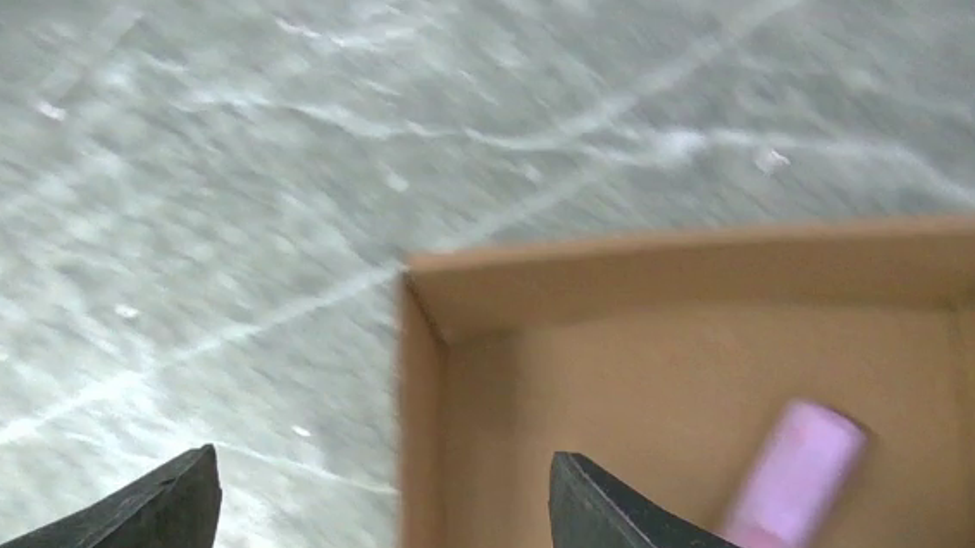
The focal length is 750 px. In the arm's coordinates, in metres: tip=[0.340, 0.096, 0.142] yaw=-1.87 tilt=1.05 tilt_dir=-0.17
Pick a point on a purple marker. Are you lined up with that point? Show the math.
Purple marker: at (812, 448)
Spot straight below the gripper: (479, 484)
Gap right in the picture ≈ 0.110 m
Gap up in the picture ≈ 0.010 m
Picture right, in the arm's axes = (cos(yaw), sin(yaw)) = (cos(-1.87), sin(-1.87)) = (-0.295, -0.956)
Picture up, in the arm's axes = (-sin(yaw), cos(yaw)) = (0.956, -0.295)
Move = gap right × picture right + gap up × picture up = 0.110 × (-0.295, -0.956) + 0.010 × (0.956, -0.295) = (-0.023, -0.108) m
New position = tip + move = (0.340, 0.096) + (-0.023, -0.108) = (0.317, -0.012) m
Length of the move = √((-0.023)² + (-0.108)²) = 0.110 m
Lined up (within 0.02 m)? 0.110 ≥ 0.02, so no
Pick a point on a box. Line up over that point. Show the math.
Box: at (626, 350)
Spot straight below the gripper: (479, 484)
Gap right in the picture ≈ 0.055 m
Gap up in the picture ≈ 0.048 m
Picture right, in the arm's axes = (cos(yaw), sin(yaw)) = (cos(-1.87), sin(-1.87)) = (-0.295, -0.956)
Picture up, in the arm's axes = (-sin(yaw), cos(yaw)) = (0.956, -0.295)
Move = gap right × picture right + gap up × picture up = 0.055 × (-0.295, -0.956) + 0.048 × (0.956, -0.295) = (0.030, -0.067) m
New position = tip + move = (0.340, 0.096) + (0.030, -0.067) = (0.370, 0.029) m
Length of the move = √(0.030² + (-0.067)²) = 0.073 m
Already lined up (within 0.02 m)? 0.073 ≥ 0.02, so no
